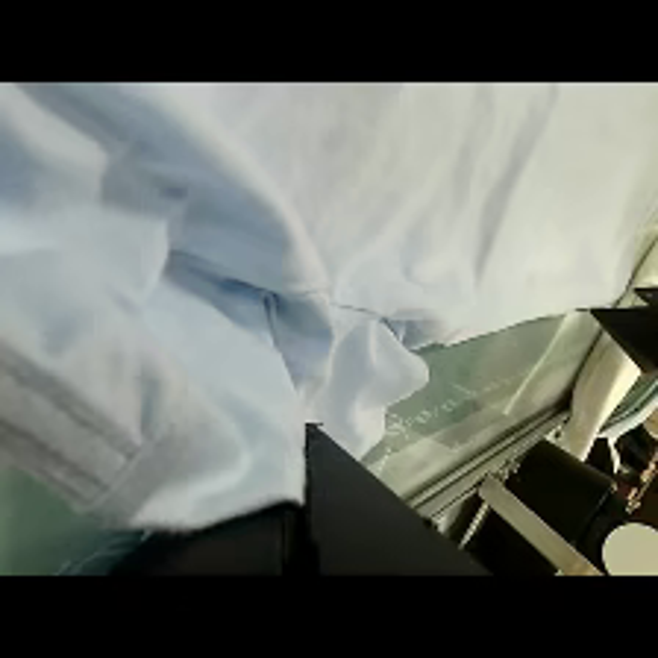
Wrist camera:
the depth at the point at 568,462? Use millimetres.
639
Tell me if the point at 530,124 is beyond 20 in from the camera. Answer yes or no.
no
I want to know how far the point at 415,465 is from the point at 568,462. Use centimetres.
27.8
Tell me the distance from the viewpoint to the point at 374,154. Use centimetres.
21.5
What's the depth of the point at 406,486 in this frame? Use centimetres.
43.1
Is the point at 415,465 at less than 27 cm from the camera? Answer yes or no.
no
